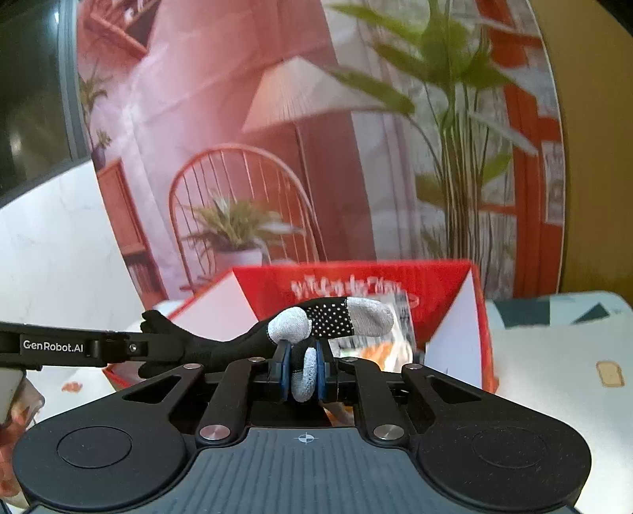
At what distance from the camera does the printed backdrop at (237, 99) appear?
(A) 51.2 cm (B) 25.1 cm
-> (A) 51.2 cm
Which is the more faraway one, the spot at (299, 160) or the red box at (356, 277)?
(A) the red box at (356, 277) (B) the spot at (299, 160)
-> (B) the spot at (299, 160)
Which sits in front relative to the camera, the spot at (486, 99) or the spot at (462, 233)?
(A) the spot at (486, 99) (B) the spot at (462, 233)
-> (A) the spot at (486, 99)
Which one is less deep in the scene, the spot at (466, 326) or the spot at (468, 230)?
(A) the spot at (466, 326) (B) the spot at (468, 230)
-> (A) the spot at (466, 326)
